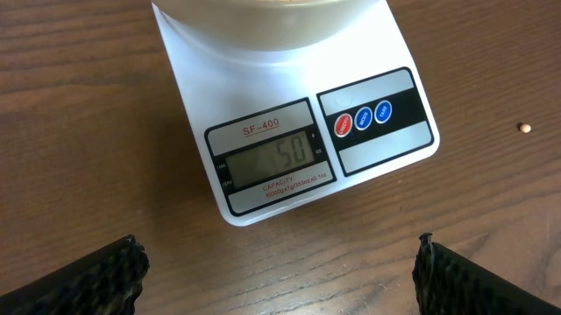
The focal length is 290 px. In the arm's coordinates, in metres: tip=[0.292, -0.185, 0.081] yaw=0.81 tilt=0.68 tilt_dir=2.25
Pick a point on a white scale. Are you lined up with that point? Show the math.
White scale: pixel (310, 115)
Where the gripper would land if lowered straight down: (266, 239)
Error right in the picture ≈ 0.024 m
Error up in the picture ≈ 0.076 m
Picture right, in the arm's axes = (cos(yaw), sin(yaw)) = (cos(0.81), sin(0.81)) = (0.689, 0.724)
Picture up, in the arm's axes = (-sin(yaw), cos(yaw)) = (-0.724, 0.689)
Move = error right × picture right + error up × picture up = 0.024 × (0.689, 0.724) + 0.076 × (-0.724, 0.689) = (-0.038, 0.070) m
New position = tip + move = (0.292, -0.185) + (-0.038, 0.070) = (0.254, -0.115) m
Distance to move = √((-0.038)² + 0.070²) = 0.080 m
Lined up (within 0.02 m)? 0.080 ≥ 0.02, so no
